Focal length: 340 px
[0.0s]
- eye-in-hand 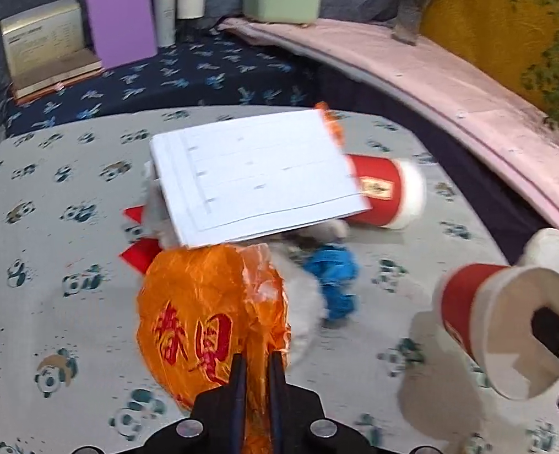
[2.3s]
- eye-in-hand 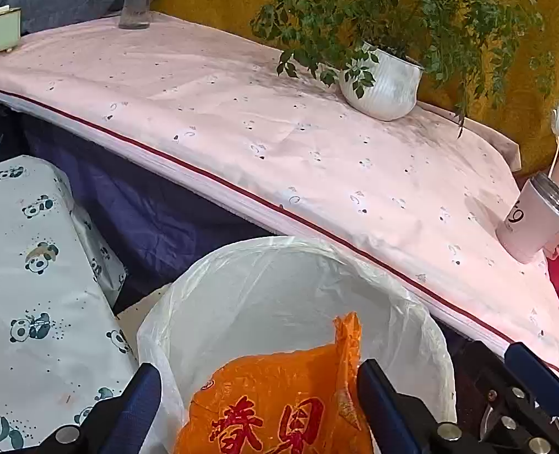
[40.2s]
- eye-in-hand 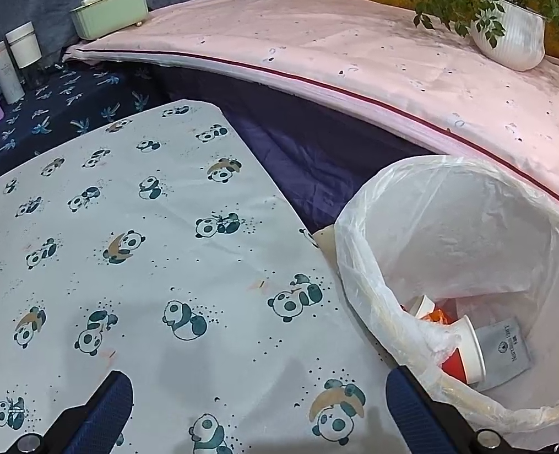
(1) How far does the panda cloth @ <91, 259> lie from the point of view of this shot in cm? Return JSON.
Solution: {"result_cm": 24.2}
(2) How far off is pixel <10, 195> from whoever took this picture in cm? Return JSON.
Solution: {"result_cm": 32.0}
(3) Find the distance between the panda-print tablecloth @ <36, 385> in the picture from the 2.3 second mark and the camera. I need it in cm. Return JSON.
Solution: {"result_cm": 16.3}
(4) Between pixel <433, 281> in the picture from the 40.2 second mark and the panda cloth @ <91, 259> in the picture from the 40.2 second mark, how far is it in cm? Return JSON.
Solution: {"result_cm": 38.6}
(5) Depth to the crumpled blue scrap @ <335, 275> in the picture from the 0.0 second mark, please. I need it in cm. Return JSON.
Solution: {"result_cm": 23.4}
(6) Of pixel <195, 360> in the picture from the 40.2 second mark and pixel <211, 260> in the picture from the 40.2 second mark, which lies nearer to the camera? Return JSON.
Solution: {"result": "pixel <195, 360> in the picture from the 40.2 second mark"}
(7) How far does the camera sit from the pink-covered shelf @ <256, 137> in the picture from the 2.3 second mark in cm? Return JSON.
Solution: {"result_cm": 41.7}
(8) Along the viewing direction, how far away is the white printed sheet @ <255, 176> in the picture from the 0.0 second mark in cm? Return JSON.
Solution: {"result_cm": 18.4}
